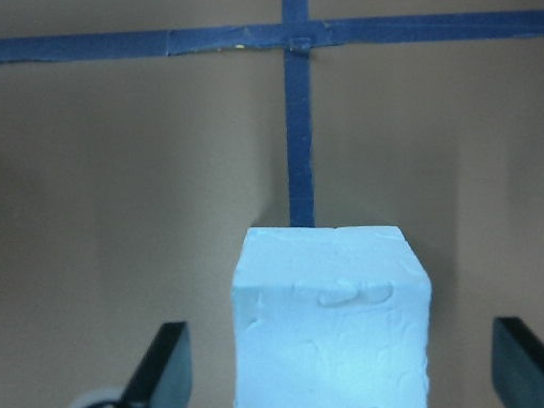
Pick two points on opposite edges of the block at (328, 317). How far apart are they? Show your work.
Physical size ~ 5.7 cm
Edge pixels: (233, 317), (427, 317)
Size in pixels = 427 - 233 = 194 px
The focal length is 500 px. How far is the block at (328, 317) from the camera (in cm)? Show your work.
Distance = focal length * physical size / size in pixels = 500 * 5.7 / 194 = 14.7 cm
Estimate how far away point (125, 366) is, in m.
0.214
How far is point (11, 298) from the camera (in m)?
0.212
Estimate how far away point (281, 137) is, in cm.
19.8
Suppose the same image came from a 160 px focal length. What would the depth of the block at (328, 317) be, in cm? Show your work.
Distance = focal length * physical size / size in pixels = 160 * 5.7 / 194 = 4.7 cm
